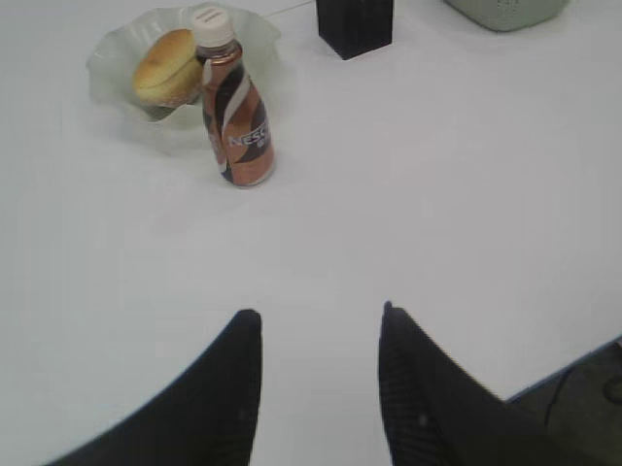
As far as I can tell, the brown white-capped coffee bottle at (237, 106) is 40.7 cm from the camera.
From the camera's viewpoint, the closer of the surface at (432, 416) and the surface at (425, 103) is the surface at (432, 416).
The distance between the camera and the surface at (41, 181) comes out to 50.3 cm.
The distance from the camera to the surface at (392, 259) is 41.5 cm.
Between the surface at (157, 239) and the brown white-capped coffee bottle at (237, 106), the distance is 14.5 cm.
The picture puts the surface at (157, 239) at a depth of 44.5 cm.
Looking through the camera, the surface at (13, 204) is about 48.4 cm away.
